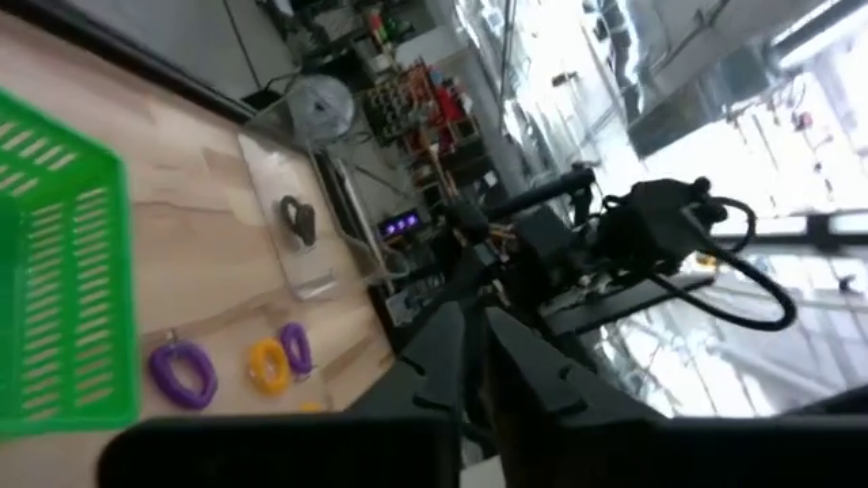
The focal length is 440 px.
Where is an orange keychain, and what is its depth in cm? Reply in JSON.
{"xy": [269, 365], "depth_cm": 45.5}
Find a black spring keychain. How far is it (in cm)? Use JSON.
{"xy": [296, 212], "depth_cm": 67.6}
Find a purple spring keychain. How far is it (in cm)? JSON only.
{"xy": [187, 399], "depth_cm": 32.3}
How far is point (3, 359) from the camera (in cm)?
22.4
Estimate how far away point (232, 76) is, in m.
2.188
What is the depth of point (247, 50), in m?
2.442
